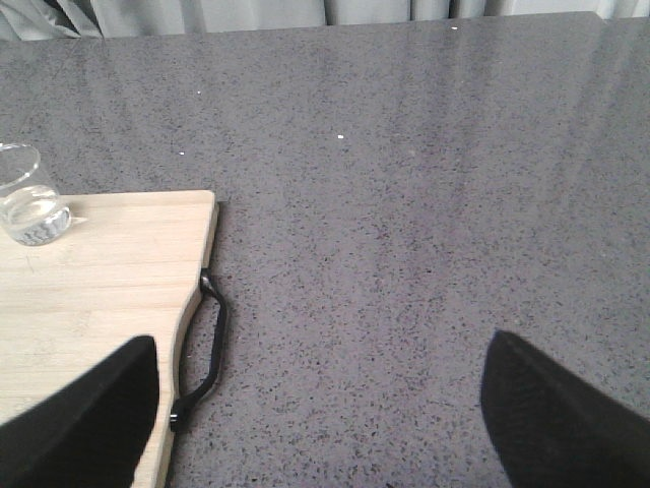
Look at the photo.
Range to the spot at pixel column 494, row 247 (centimetres)? Number only.
38.3
Can you tell how far the spot at pixel column 616, row 167 is from the camera (centimetres)? Number only.
44.3
From the camera, how far is the spot at pixel column 55, row 261 (centimetres)? Number only.
36.5
quick q: the spot at pixel column 472, row 75 under 30 cm from the cam? Write 1 for yes and 0 for no.
0
camera to the spot at pixel column 30, row 323 distance pls
(in centimetres) Number only.
32.8
